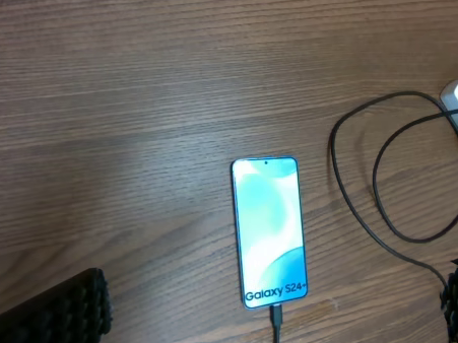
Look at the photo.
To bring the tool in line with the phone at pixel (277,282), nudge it right.
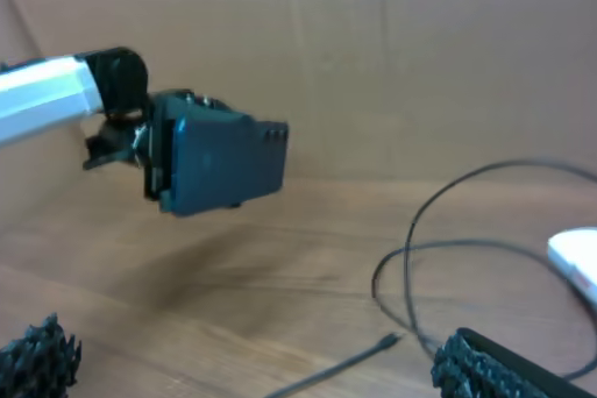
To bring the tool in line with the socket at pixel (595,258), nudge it right.
